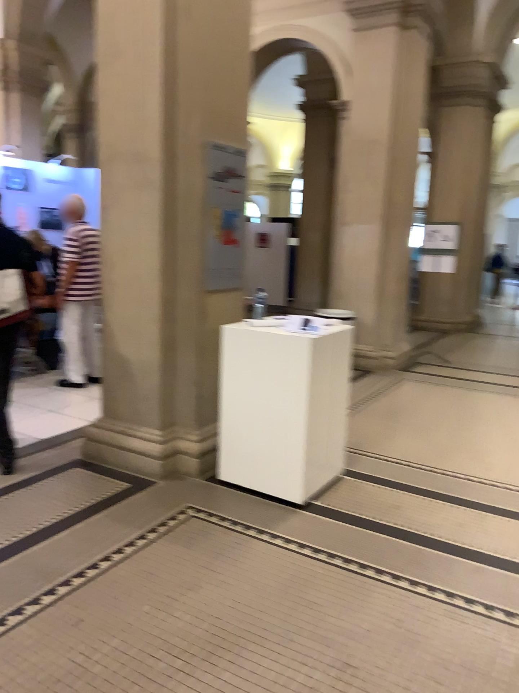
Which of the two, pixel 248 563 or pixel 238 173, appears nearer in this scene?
pixel 248 563

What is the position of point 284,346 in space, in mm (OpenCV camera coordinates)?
(129, 11, 3203)

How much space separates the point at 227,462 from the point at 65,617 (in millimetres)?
1426

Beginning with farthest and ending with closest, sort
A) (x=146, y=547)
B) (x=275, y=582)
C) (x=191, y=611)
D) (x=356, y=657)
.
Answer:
(x=146, y=547) > (x=275, y=582) > (x=191, y=611) > (x=356, y=657)

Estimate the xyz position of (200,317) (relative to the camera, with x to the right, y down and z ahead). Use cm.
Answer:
(-38, -18, 365)

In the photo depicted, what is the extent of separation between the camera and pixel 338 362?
339 centimetres

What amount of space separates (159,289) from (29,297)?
0.83 meters

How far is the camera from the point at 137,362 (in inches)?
146

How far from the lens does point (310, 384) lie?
125 inches

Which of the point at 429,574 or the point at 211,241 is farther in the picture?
the point at 211,241

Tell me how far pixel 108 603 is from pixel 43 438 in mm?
1921

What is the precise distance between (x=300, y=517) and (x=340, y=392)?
0.77 m

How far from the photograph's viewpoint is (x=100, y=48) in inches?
139

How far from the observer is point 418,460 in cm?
409

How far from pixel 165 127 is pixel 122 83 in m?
0.40

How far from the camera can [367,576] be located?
104 inches

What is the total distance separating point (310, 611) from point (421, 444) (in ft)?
7.60

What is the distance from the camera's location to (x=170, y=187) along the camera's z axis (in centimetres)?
348

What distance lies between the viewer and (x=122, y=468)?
3.73m

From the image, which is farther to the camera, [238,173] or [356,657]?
[238,173]

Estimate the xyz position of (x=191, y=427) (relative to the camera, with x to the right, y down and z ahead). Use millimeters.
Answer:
(-443, 536, 3717)

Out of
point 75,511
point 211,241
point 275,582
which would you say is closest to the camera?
point 275,582

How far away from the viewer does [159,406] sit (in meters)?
3.67
